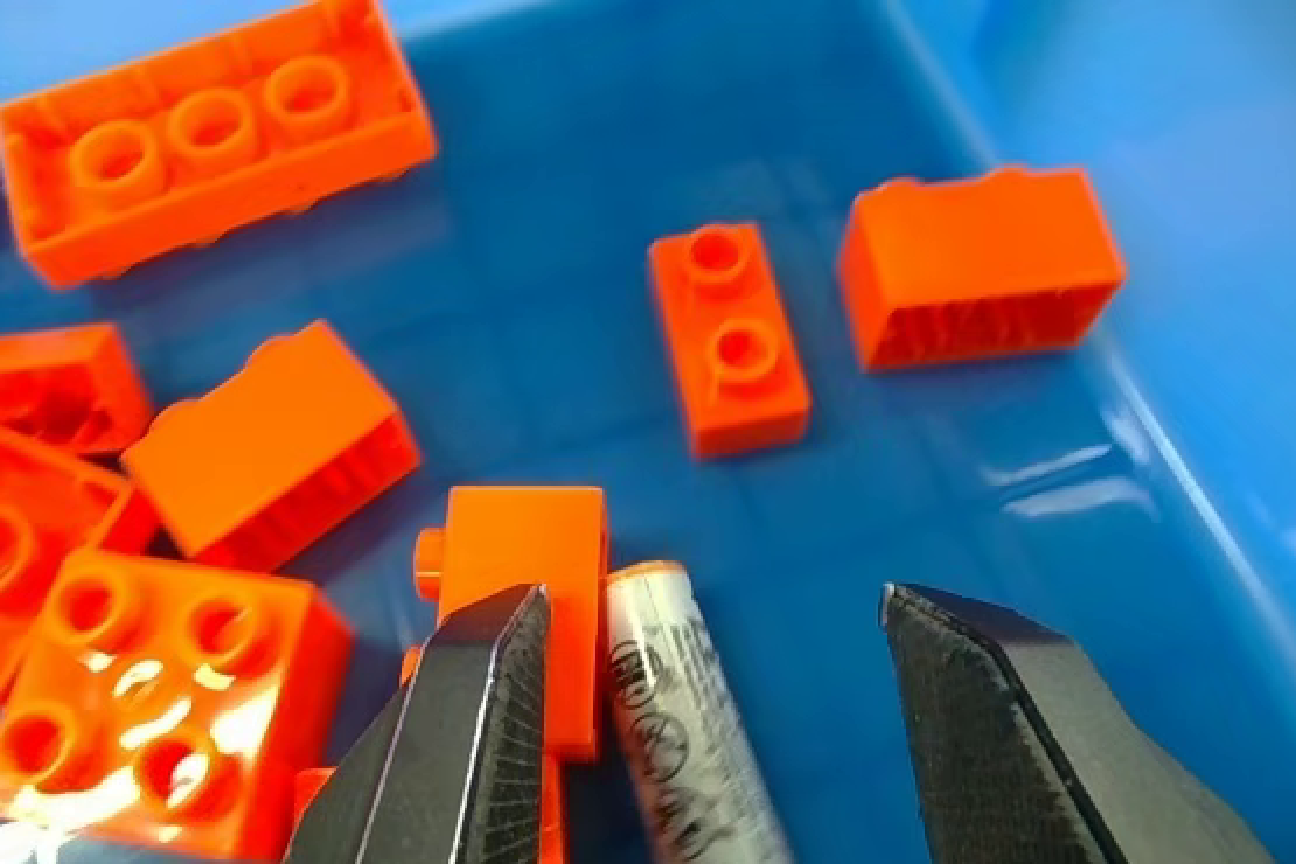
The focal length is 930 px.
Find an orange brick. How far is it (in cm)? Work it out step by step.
Pixel: (176, 690)
Opposite edges: (19, 673), (326, 734)
Size in the image = √((326 − 19)² + (734 − 673)²) = 313 px
True size ≈ 3.7 cm
Distance = focal length × true size / size in the image = 930 × 3.7 / 313 = 11.0 cm
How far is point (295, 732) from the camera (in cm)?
11.5
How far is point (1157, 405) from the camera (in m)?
0.13
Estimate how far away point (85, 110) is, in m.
0.15
